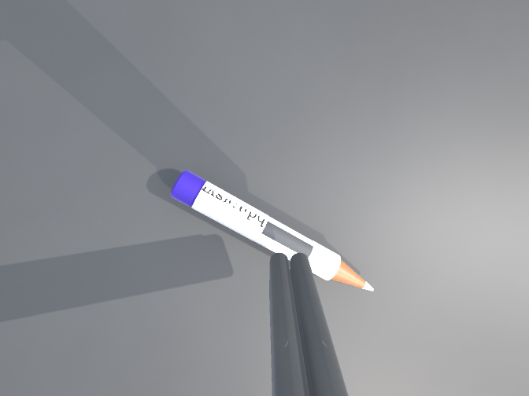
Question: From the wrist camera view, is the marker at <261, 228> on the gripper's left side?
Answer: yes

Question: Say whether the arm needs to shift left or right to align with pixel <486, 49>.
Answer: right

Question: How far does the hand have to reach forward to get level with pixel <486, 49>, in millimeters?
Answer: 71 millimeters

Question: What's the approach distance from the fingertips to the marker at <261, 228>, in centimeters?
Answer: 1.7 centimeters

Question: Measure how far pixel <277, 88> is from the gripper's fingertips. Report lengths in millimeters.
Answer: 83 millimeters

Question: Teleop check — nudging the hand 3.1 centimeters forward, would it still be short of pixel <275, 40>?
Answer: yes

